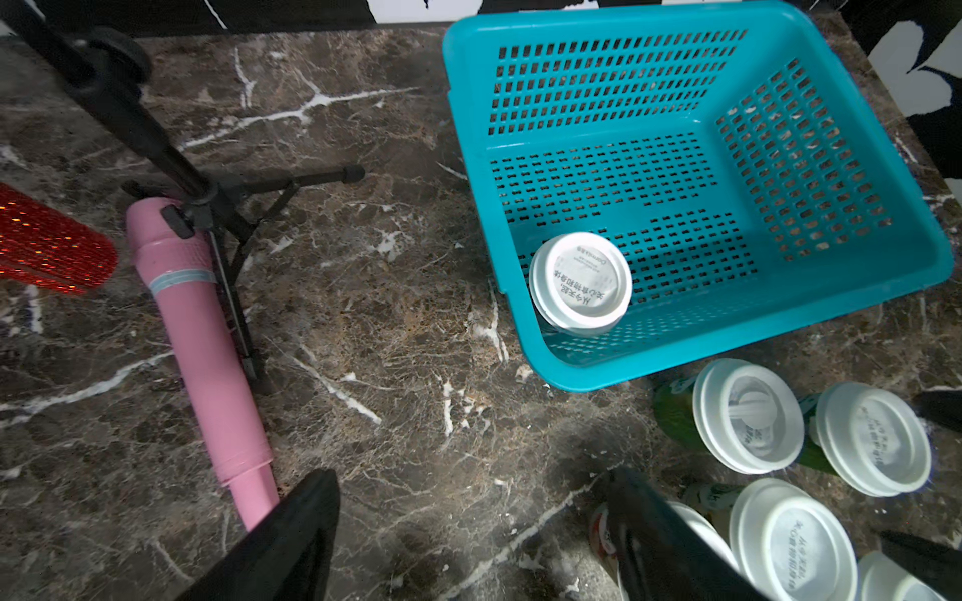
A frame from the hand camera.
- Tell me which way, left or right, the TCP should go for the black tripod stand at <101, 65>.
- Left.
- What's the sideways correction so the jaws line up with the pink slim bottle at <172, 261>?
- 21 centimeters left.
- What is the forward (approach-axis) distance from the jaw tips to the black tripod stand at <101, 65>?
- 11 centimeters.
- After going 10 centimeters forward, am I still short of the pink slim bottle at <172, 261>?
- Yes.
- how far is the black tripod stand at <101, 65> off the gripper line vertically in the hand cam
- 10 centimeters up.
